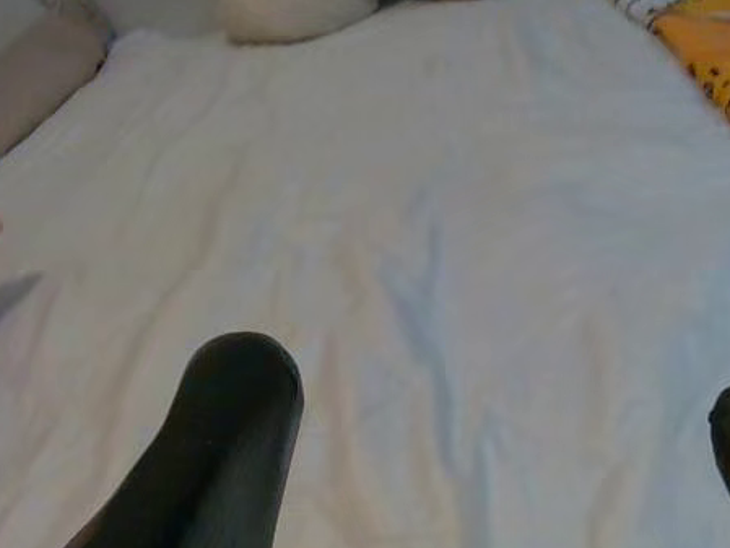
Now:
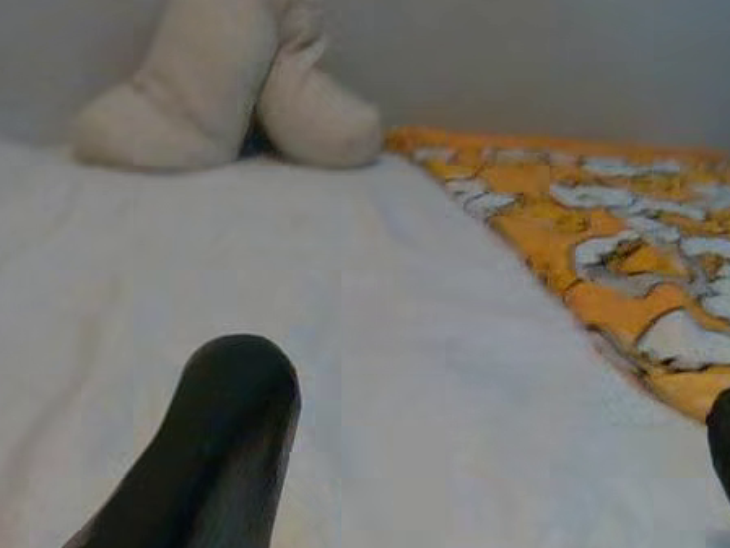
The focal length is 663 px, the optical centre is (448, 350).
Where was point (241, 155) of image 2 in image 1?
[381, 3]
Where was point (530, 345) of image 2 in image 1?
[673, 179]
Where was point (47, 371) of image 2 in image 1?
[172, 263]
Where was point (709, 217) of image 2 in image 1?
out of view
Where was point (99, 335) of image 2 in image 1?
[220, 222]
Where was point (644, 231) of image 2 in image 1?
out of view
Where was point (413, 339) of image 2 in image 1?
[529, 188]
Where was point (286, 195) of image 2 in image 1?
[422, 40]
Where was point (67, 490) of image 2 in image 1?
[169, 378]
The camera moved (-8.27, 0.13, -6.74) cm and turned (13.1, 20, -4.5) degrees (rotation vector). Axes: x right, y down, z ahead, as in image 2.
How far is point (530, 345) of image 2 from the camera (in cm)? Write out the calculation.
Same point in image 1: (673, 179)
Lens distortion: small
Corrected for the turn = (673, 179) rotated by (-13.1, -20, 4.5) degrees = (436, 348)
Shift in x = 436 - 530 = -94 px
Pixels from centre = 436 - 448 = -12 px
Depth = (focal length × move right - pixels from centre × move ahead) / shift = (663 × (-8.27) - (-12) × (-6.74)) / (-94) = (-5483.01 - 80.88) / (-94) = -5563.89 / (-94) = 59.2 cm
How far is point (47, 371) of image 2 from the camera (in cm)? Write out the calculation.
Same point in image 1: (172, 263)
Lens distortion: small
Corrected for the turn = (172, 263) rotated by (-13.1, -20, 4.5) degrees = (-153, 377)
Shift in x = -153 - 47 = -200 px
Pixels from centre = -153 - 448 = -601 px
Depth = (focal length × move right - pixels from centre × move ahead) / shift = (663 × (-8.27) - (-601) × (-6.74)) / (-200) = (-5483.01 - 4050.74) / (-200) = -9533.75 / (-200) = 47.7 cm
